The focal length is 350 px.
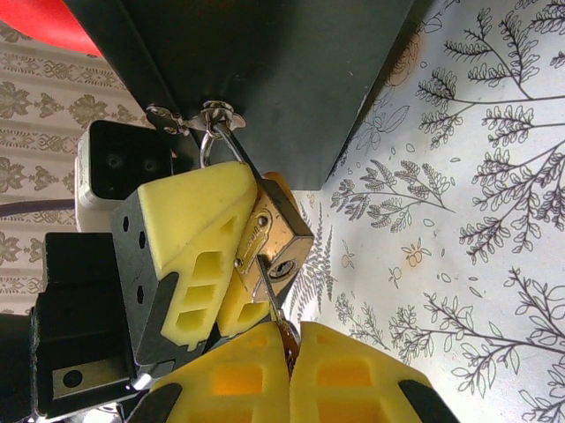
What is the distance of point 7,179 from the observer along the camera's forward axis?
648mm

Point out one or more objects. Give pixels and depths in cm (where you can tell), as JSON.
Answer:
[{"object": "key", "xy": [275, 304]}, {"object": "hasp", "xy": [207, 115], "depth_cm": 13.3}, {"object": "padlock", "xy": [281, 242], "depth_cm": 9.6}, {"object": "blue box", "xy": [266, 71], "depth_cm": 12.1}]

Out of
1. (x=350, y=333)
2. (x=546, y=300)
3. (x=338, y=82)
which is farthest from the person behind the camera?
(x=350, y=333)

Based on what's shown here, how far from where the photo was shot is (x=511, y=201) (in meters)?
0.106

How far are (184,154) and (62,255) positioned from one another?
0.072 meters

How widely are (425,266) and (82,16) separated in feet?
0.473

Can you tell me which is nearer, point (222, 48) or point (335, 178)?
point (222, 48)

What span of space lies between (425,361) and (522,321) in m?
0.048

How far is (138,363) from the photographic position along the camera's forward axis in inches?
4.42

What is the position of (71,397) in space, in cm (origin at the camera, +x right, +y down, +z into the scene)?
(-7.5, 6.6, 11.9)

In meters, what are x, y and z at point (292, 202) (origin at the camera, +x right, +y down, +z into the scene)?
(0.002, -0.003, 0.109)

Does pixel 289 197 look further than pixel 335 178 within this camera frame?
No

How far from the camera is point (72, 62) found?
66.8 cm

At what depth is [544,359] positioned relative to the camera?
0.094m

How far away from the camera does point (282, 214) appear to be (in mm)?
97

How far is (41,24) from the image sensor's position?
0.284 metres

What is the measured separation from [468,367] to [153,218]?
4.57 inches

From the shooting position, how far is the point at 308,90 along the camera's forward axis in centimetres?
13.5
